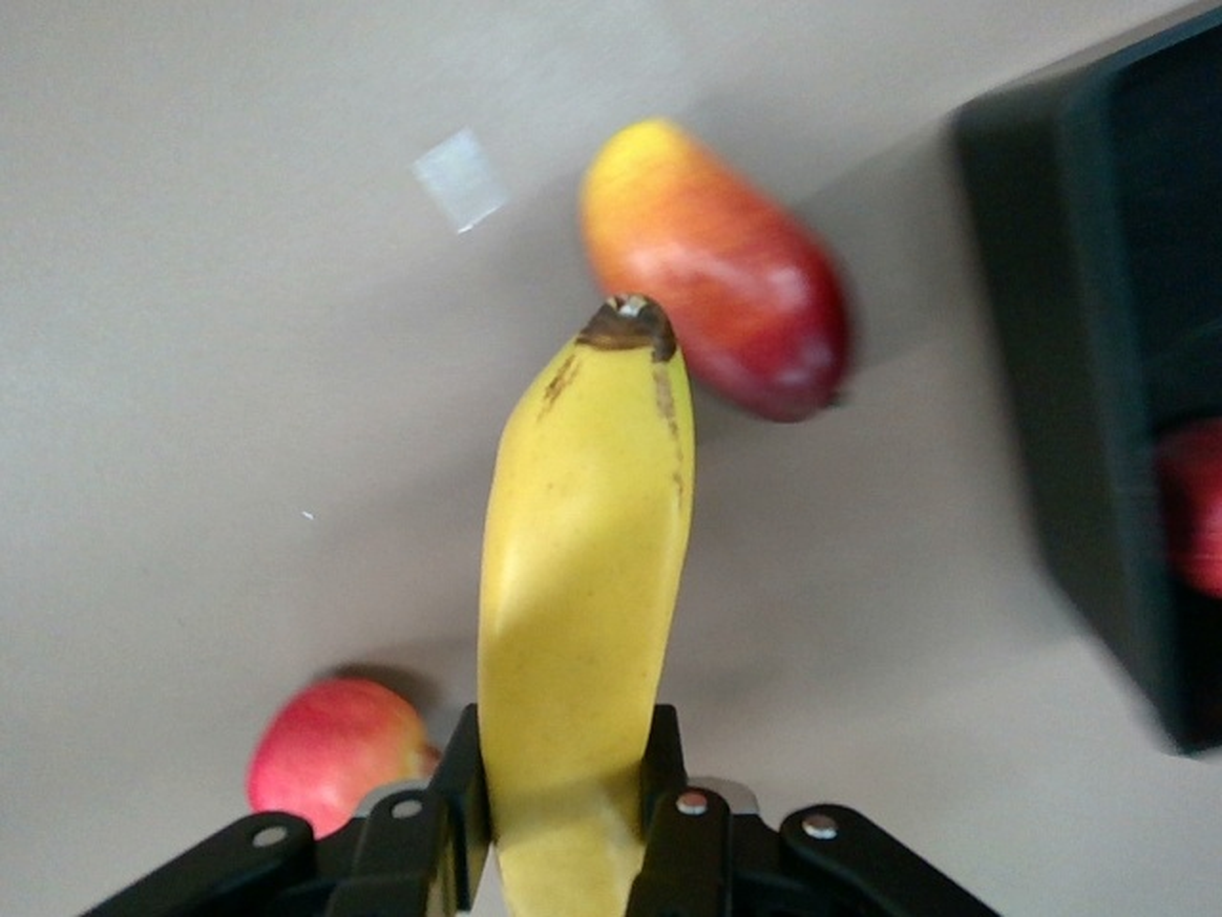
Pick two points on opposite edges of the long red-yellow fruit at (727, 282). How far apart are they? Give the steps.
True size ≈ 11.4 cm
Opposite edges: (589, 170), (847, 380)
Size in pixels = √((847 − 589)² + (380 − 170)²) = 333 px
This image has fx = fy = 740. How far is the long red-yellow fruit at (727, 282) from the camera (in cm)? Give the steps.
Depth = focal length × true size / size in pixels = 740 × 11.4 / 333 = 25.3 cm
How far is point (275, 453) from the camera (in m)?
0.32
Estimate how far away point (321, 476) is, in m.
0.32
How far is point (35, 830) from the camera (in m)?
0.41
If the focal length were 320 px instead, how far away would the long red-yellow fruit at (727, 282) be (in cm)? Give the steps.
Depth = focal length × true size / size in pixels = 320 × 11.4 / 333 = 11.0 cm
